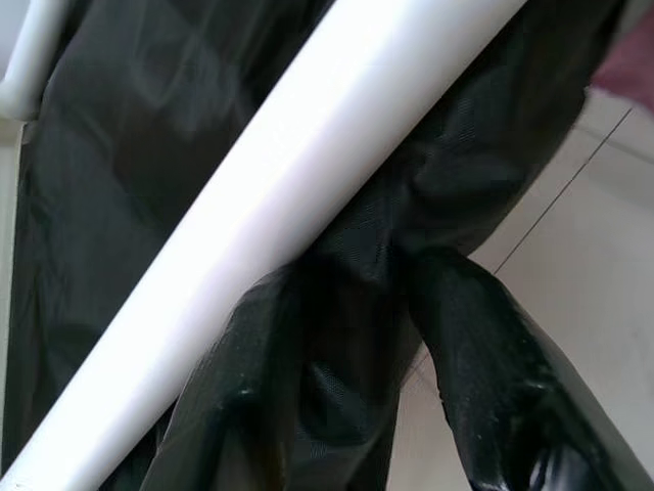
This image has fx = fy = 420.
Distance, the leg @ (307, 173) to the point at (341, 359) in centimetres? ~5.0 cm.
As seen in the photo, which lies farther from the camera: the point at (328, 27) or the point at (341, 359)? The point at (341, 359).
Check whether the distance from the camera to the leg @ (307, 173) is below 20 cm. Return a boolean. True
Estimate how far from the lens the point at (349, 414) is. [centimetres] ~11.0 cm.
